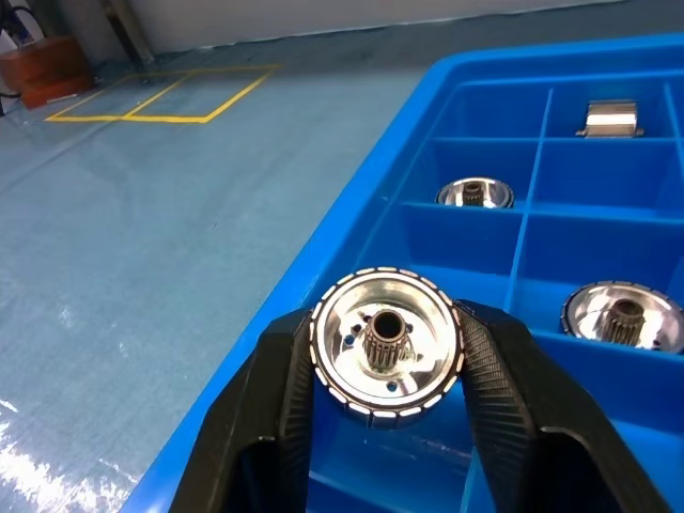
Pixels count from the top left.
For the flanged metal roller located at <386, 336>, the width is 1.4 inches.
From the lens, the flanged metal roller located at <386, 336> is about 3.8 inches away.
